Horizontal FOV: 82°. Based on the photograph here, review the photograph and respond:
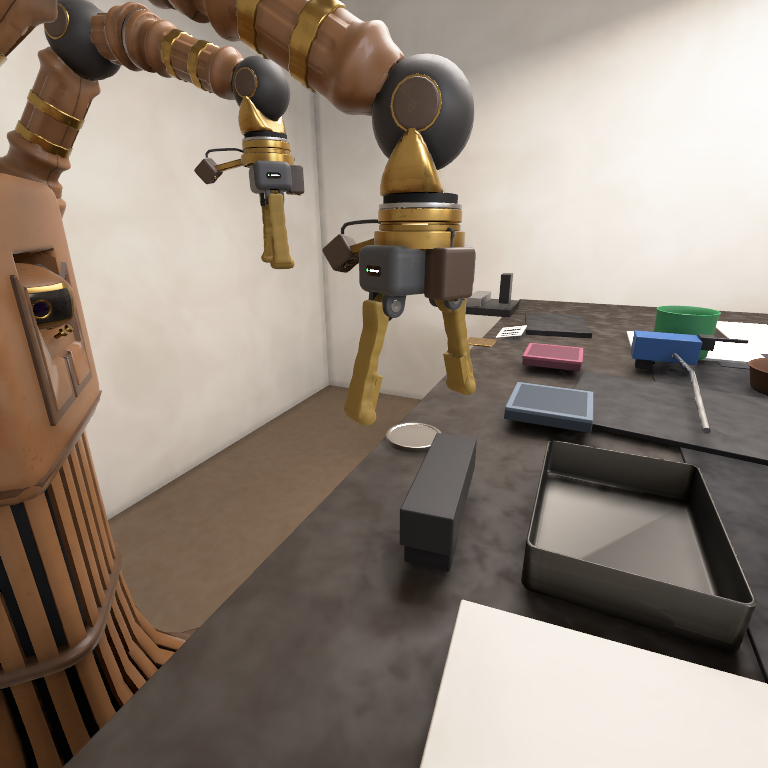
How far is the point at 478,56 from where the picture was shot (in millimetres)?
2085

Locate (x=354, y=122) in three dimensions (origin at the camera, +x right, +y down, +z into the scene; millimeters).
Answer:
(-164, -1452, 2423)

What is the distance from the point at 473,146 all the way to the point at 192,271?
1.507m

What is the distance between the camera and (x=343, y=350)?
9.614 feet

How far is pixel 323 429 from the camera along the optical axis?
94.83 inches

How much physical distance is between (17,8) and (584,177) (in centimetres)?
224.4

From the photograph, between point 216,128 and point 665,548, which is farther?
point 216,128

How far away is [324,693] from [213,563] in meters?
1.288

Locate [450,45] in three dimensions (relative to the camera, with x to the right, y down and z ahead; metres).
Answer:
(0.323, -1.643, 2.118)

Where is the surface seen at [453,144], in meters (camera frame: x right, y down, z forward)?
(0.047, -0.163, 0.297)

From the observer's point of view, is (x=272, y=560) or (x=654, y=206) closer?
(x=272, y=560)

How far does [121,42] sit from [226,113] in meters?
1.572

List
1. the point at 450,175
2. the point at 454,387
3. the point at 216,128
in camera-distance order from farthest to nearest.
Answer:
the point at 450,175 → the point at 216,128 → the point at 454,387

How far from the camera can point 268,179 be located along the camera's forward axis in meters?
0.565

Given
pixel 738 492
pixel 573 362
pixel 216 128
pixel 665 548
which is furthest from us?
pixel 216 128

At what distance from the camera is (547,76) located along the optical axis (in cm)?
199.9

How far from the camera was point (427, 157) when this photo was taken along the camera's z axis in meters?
0.289

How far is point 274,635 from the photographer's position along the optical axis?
38.9cm

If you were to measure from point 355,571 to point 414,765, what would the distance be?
183mm

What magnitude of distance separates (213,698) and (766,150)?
8.271 feet

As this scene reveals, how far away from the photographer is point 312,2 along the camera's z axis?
0.284m

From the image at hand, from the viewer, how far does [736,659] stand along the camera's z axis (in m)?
0.365

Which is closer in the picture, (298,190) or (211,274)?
(298,190)
